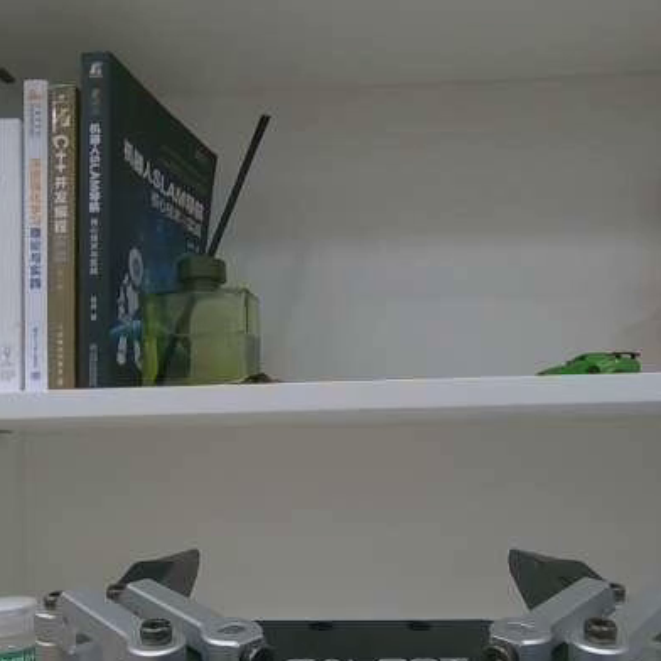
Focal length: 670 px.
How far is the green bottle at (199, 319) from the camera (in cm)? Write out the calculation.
Real size ~ 9.3 cm
Opposite edges: (144, 319), (257, 319)
Size in pixels = 257 - 144 = 113 px
Distance from the camera = focal length * real size / size in pixels = 670 * 9.3 / 113 = 55.1 cm
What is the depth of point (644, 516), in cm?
63.1
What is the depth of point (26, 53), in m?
0.605
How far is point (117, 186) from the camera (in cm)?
49.7
